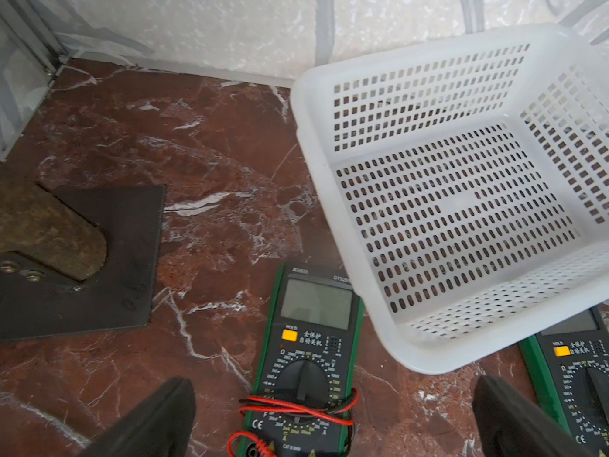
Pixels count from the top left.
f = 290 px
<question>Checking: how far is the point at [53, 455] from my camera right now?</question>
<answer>25.8 centimetres</answer>
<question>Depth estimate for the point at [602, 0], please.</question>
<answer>29.3 centimetres</answer>
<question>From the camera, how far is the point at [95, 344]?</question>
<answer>29.0 centimetres</answer>
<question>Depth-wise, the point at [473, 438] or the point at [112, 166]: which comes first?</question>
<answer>the point at [473, 438]</answer>
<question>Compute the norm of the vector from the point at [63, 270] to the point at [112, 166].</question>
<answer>13.2 centimetres</answer>
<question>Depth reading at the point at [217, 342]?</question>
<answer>28.9 centimetres</answer>
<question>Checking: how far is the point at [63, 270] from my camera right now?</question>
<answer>28.1 centimetres</answer>
